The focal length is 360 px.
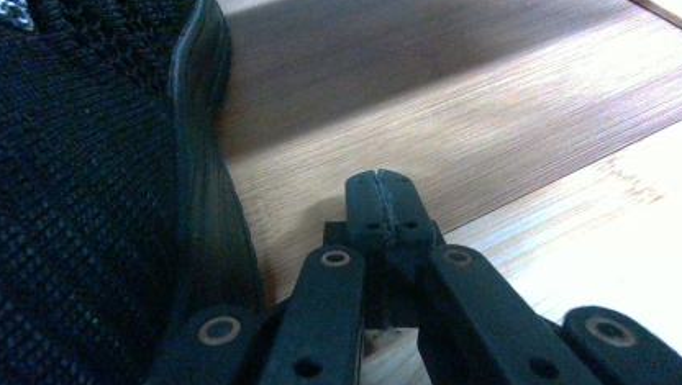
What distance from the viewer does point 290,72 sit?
157 millimetres

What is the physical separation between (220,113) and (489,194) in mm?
108

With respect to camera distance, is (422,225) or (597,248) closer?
(422,225)

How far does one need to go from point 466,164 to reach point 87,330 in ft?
0.379

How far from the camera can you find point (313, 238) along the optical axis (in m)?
0.114

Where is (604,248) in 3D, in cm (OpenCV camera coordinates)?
(8.1, 1.7, 10.9)

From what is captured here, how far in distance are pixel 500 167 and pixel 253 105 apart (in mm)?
99

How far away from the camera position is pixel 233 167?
0.130 meters

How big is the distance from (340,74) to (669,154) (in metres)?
0.126

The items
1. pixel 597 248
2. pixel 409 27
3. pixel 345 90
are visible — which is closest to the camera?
pixel 597 248

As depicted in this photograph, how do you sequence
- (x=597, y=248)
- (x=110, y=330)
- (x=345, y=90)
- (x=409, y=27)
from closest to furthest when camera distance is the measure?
(x=110, y=330), (x=597, y=248), (x=345, y=90), (x=409, y=27)

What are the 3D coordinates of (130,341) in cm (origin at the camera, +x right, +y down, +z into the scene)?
(-4.5, 3.2, 7.5)

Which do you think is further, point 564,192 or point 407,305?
point 564,192

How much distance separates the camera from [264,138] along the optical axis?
13.7 cm

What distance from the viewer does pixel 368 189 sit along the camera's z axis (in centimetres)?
9.1

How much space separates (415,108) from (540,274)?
7.4 cm

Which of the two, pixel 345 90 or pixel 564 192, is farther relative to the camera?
pixel 345 90

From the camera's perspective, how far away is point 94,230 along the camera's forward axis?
7.8 cm

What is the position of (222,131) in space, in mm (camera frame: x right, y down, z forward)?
(-47, -24, 140)

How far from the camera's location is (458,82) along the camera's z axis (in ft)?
0.485

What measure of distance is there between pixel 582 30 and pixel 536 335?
6.61 inches

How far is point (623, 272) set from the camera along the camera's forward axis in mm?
105

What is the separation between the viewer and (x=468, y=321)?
0.054 metres
